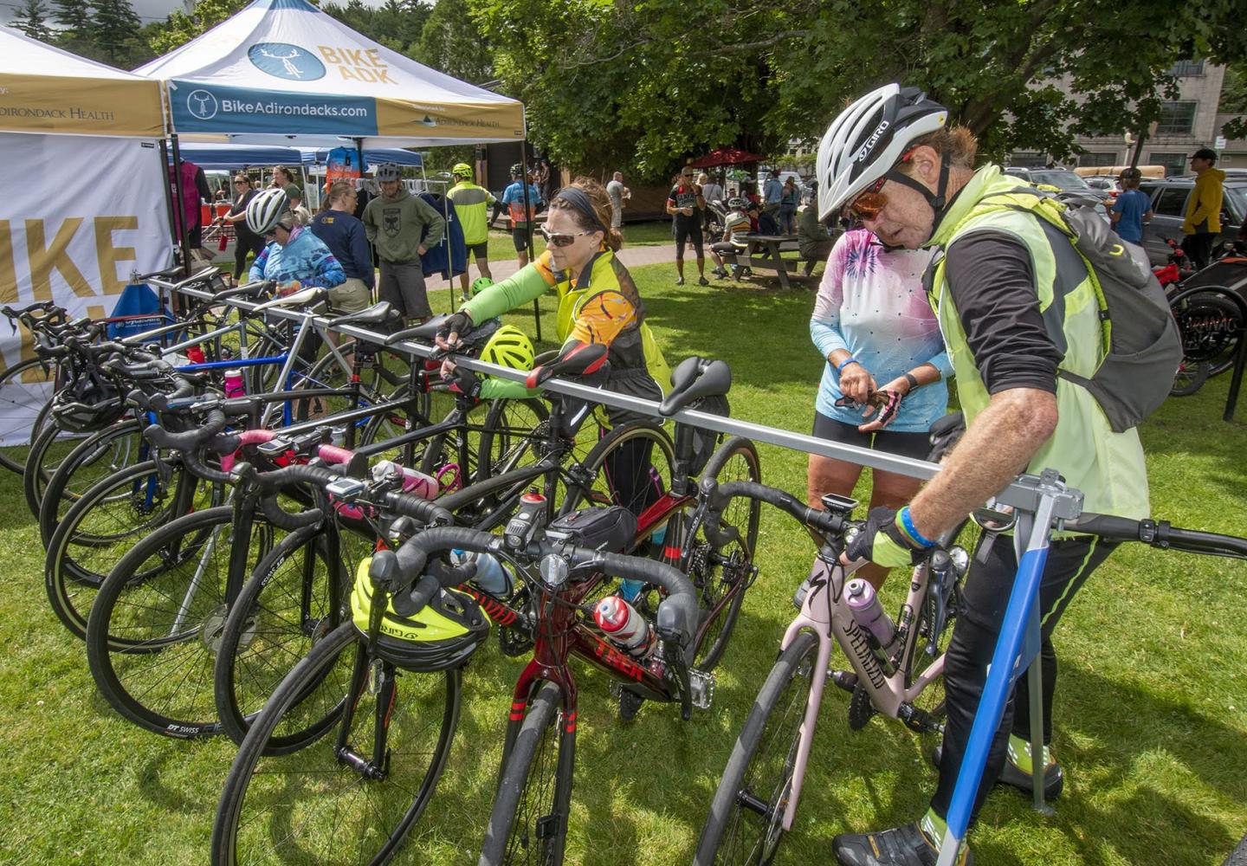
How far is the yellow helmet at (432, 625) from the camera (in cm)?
178.3
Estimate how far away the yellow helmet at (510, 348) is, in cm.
306.6
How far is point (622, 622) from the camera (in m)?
2.041
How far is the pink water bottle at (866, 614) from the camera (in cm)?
241.0
